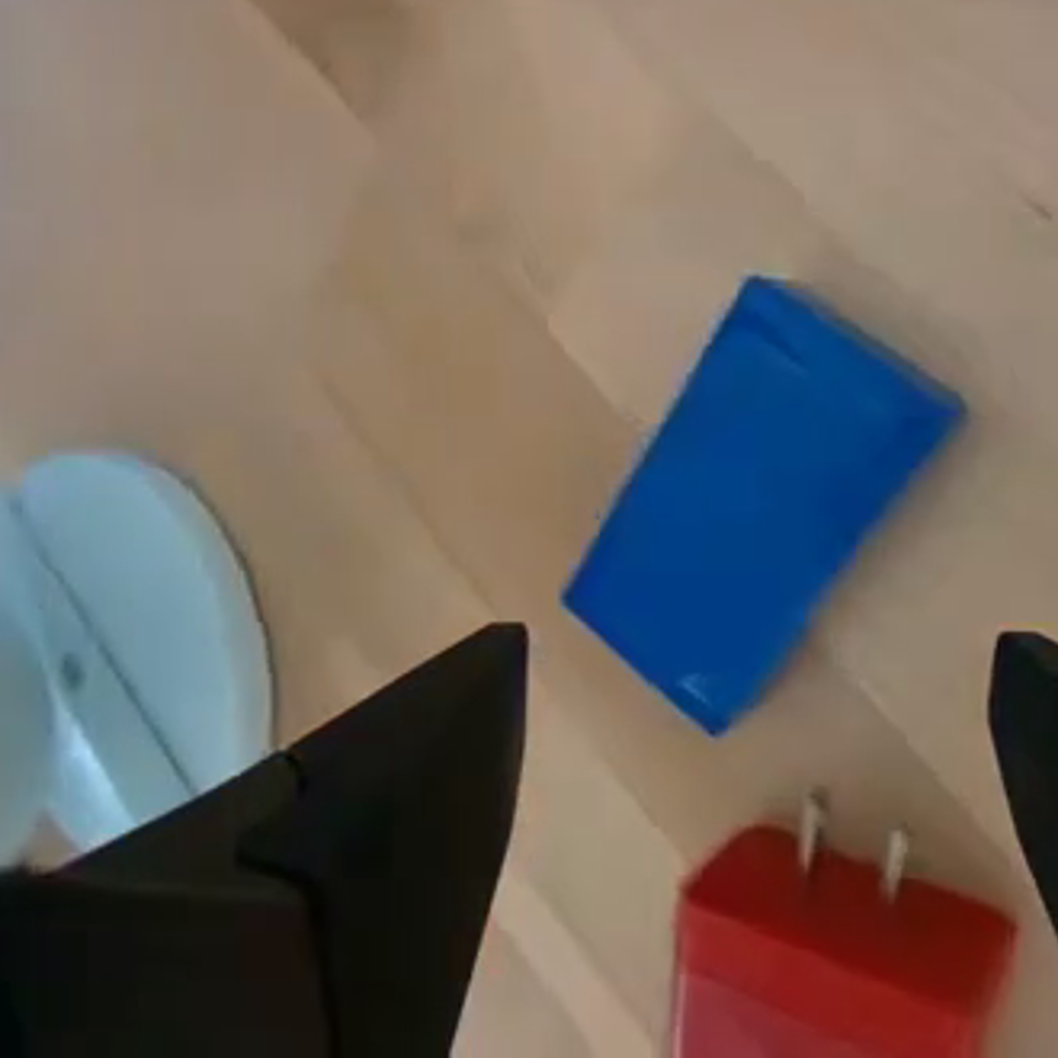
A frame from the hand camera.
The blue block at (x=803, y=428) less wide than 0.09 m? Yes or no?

Yes

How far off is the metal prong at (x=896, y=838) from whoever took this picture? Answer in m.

Approx. 0.158 m

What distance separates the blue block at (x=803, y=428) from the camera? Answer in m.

Approx. 0.146 m

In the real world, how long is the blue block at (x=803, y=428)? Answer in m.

Approx. 0.062 m

